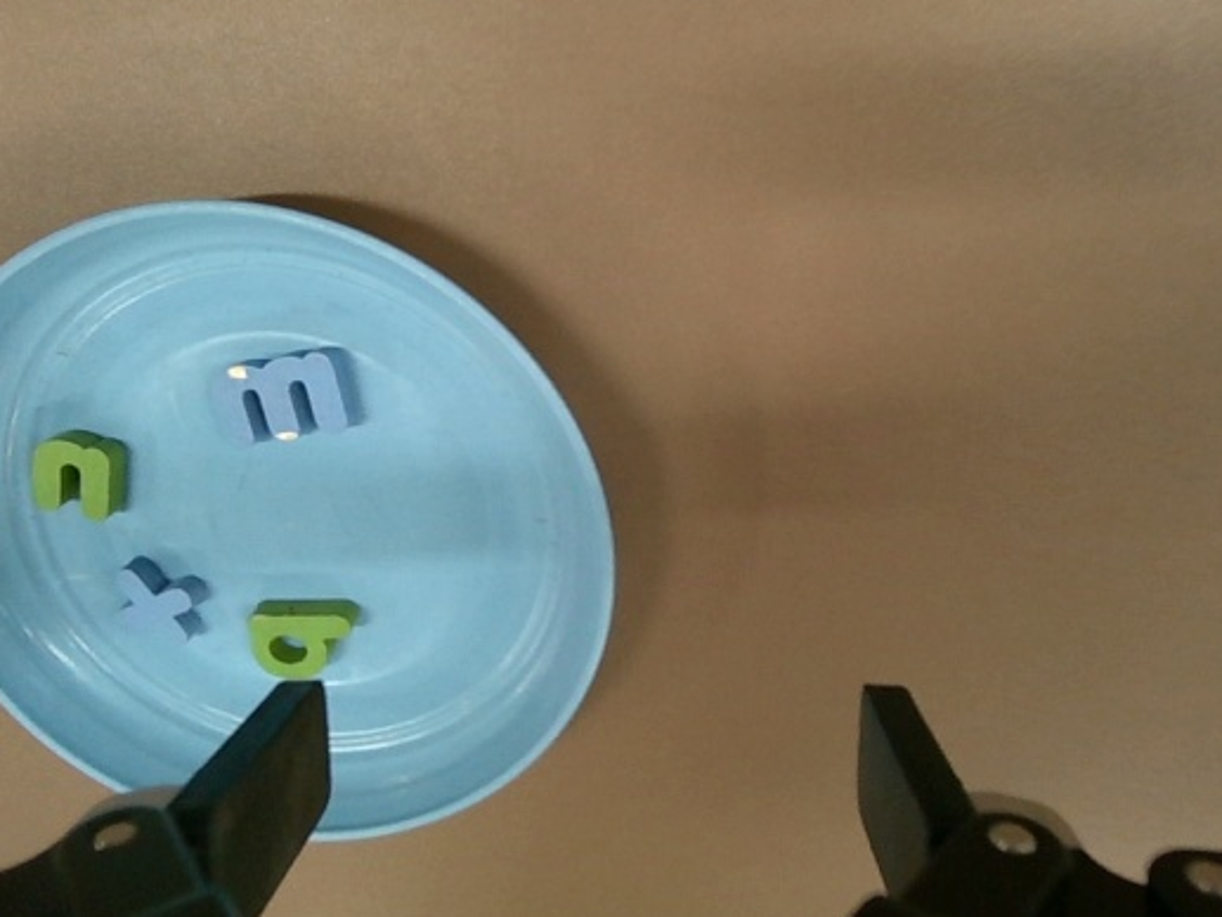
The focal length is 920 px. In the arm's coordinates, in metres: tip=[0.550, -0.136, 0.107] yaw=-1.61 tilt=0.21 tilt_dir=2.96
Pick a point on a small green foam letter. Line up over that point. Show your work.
Small green foam letter: pixel (79, 464)
Spot straight below the gripper: (626, 488)
Offset right in the image ≈ -0.159 m
Offset up in the image ≈ 0.014 m
Image right, in the arm's axes = (cos(yaw), sin(yaw)) = (cos(-1.61), sin(-1.61)) = (-0.039, -0.999)
Image up, in the arm's axes = (-sin(yaw), cos(yaw)) = (0.999, -0.039)
Move = offset right × image right + offset up × image up = -0.159 × (-0.039, -0.999) + 0.014 × (0.999, -0.039) = (0.020, 0.158) m
Target = tip + move = (0.550, -0.136) + (0.020, 0.158) = (0.570, 0.022) m
Distance to move = √(0.020² + 0.158²) = 0.159 m
Already lined up (within 0.02 m)? 0.159 ≥ 0.02, so no
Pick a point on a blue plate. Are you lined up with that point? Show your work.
Blue plate: pixel (445, 511)
Spot straight below the gripper: (626, 488)
Offset right in the image ≈ -0.054 m
Offset up in the image ≈ -0.005 m
Image right, in the arm's axes = (cos(yaw), sin(yaw)) = (cos(-1.61), sin(-1.61)) = (-0.039, -0.999)
Image up, in the arm's axes = (-sin(yaw), cos(yaw)) = (0.999, -0.039)
Move = offset right × image right + offset up × image up = -0.054 × (-0.039, -0.999) + (-0.005) × (0.999, -0.039) = (-0.003, 0.054) m
Target = tip + move = (0.550, -0.136) + (-0.003, 0.054) = (0.547, -0.082) m
Distance to move = √((-0.003)² + 0.054²) = 0.054 m
Lined up (within 0.02 m)? 0.054 ≥ 0.02, so no
